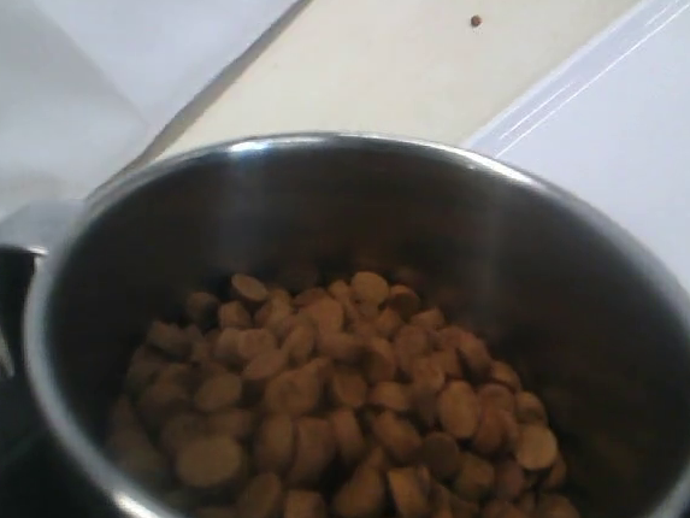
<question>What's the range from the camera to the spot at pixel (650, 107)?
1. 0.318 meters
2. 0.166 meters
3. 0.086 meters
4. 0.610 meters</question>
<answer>1</answer>
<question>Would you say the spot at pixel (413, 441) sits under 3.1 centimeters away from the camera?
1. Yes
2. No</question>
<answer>2</answer>
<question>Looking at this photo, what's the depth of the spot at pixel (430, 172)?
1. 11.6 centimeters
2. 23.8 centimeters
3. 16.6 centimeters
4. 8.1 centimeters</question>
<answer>1</answer>
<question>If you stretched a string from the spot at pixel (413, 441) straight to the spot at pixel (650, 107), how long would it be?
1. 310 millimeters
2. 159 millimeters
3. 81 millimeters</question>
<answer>1</answer>
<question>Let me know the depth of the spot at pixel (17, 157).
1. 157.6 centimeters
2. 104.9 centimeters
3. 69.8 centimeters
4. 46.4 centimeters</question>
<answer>4</answer>
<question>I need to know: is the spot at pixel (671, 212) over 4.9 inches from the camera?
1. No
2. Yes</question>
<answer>2</answer>
